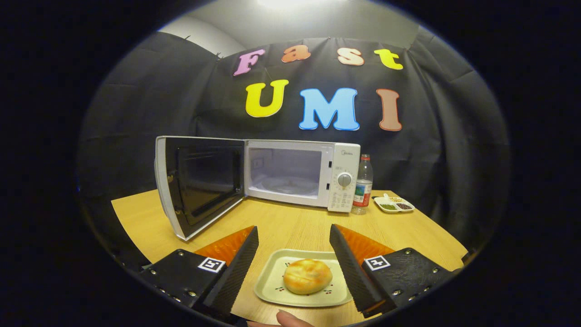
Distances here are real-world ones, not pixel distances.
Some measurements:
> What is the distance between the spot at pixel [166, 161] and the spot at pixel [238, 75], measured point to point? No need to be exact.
107 centimeters
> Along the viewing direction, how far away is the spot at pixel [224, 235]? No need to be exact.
29 centimeters
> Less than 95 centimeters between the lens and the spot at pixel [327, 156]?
Yes
